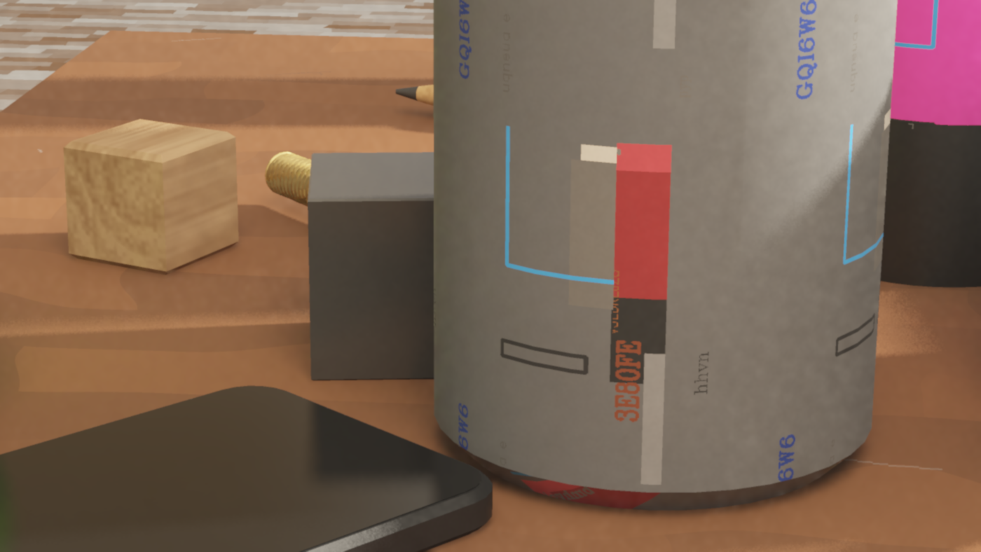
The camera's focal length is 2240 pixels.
1. Give the depth of the cube near column 151, row 195 relative to the camera. Use a full sentence.
The cube near column 151, row 195 is at a depth of 53.7 cm.
2. How far is it from the block near column 371, row 265 over to the cube near column 151, row 195? Use a full sentence.
Measured in 3D, the distance from the block near column 371, row 265 to the cube near column 151, row 195 is 9.3 cm.
3. The point at column 545, row 45 to the point at column 368, row 393, how far? Use a full sentence.
The point at column 368, row 393 lies at a distance from the point at column 545, row 45 of about 11.0 cm.
4. Quick sanity check: the point at column 368, row 393 more than 21 cm out from the camera? True or false?
true
5. Could you check which is nearer to the camera, the block near column 371, row 265 or the point at column 291, row 148? Use a full sentence.
Weighing the block near column 371, row 265 against the point at column 291, row 148 for camera distance, the nearer is the block near column 371, row 265.
6. I'd like the distance from the camera to the point at column 541, row 478. Use a full sentence.
The distance from the camera to the point at column 541, row 478 comes out to 40.6 cm.
